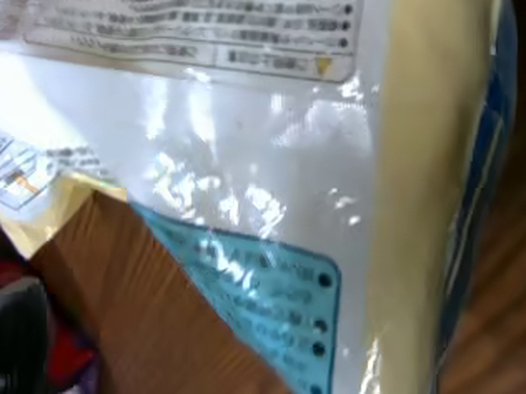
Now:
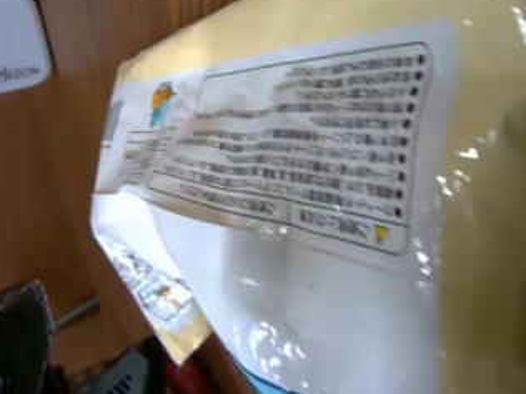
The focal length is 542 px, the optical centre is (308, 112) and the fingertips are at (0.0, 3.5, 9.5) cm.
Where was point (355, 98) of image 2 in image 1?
out of view
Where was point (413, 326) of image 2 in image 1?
[353, 149]
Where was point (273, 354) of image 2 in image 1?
[196, 196]
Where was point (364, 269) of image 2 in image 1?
[301, 100]
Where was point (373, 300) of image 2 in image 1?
[311, 128]
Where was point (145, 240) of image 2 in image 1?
[15, 104]
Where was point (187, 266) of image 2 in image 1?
[85, 119]
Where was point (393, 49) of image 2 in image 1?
out of view
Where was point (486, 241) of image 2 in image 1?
[430, 63]
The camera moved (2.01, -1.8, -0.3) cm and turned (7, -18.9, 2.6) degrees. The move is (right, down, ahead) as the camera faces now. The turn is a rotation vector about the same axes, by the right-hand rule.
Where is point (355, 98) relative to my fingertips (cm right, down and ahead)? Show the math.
In image 1: out of view, so can't triangulate
Estimated depth ≈ 9.9 cm
Right of the camera = (x - centre x) × depth / focal length = (355 - 308) × 9.9 / 542 = 0.9 cm
Down from the camera = (y - centre y) × depth / focal length = (98 - 112) × 9.9 / 542 = -0.3 cm
From the fingertips = (right, down, depth) - fingertips = (0.9, -0.3, 9.9) - (0.0, 3.5, 9.5) = (0.9, -3.8, 0.4) cm
Would closing now pinch that exact spot? no
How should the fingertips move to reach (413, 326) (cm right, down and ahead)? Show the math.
In image 1: (353, 149)
Lens distortion: small
Corrected for the turn = (353, 149) rotated by (-7, 18.9, -2.6) degrees = (551, 217)
Parallax in x = 551 - 413 = 138 px
Pixels from centre = 551 - 308 = 243 px
Depth = (focal length × move right - pixels from centre × move ahead) / parallax = (542 × 2.01 - 243 × (-0.3)) / 138 = (1089.42 - (-72.9)) / 138 = 1162.32 / 138 = 8.4 cm
Right of the camera = (x - centre x) × depth / focal length = (413 - 308) × 8.4 / 542 = 1.6 cm
Down from the camera = (y - centre y) × depth / focal length = (326 - 112) × 8.4 / 542 = 3.3 cm
From the fingertips = (right, down, depth) - fingertips = (1.6, 3.3, 8.4) - (0.0, 3.5, 9.5) = (1.6, -0.2, -1.1) cm
Would closing now pinch that exact spot? yes
